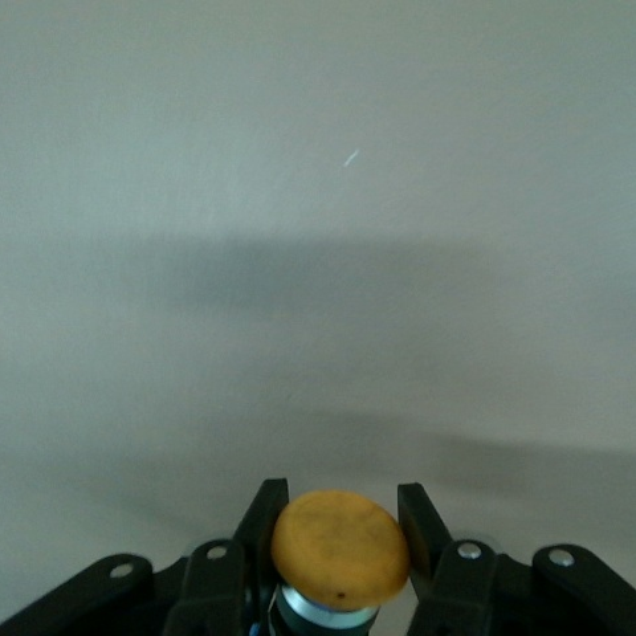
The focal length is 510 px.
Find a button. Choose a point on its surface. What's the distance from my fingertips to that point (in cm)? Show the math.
Where the fingertips would meet: pixel (345, 506), depth ≈ 16.4 cm
Button: pixel (341, 549), depth ≈ 12.8 cm
Forward = object depth - fingertip depth = 12.8 - 16.4 = -3.6 cm
Right of the fingertips ≈ 0.1 cm
Down from the fingertips ≈ -0.2 cm
Distance = √(forward² + right² + down²) = √((-3.6)² + 0.1² + (-0.2)²) = 3.6 cm
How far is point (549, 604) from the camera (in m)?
0.098
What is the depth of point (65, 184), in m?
0.246
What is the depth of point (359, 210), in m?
0.214
